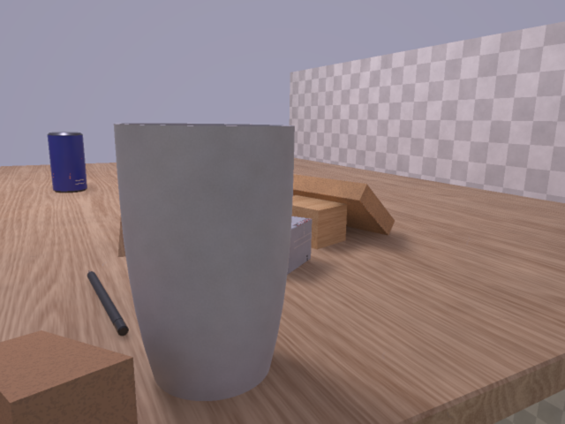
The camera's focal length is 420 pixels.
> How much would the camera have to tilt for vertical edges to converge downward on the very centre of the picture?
78°
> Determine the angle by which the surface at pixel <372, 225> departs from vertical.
52°
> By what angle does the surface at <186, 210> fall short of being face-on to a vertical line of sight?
89°
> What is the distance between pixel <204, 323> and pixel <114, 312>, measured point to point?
14 centimetres
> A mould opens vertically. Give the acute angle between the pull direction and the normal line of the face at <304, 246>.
90°
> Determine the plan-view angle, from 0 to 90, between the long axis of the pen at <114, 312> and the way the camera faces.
33°
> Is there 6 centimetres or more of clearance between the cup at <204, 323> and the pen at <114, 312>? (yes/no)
no
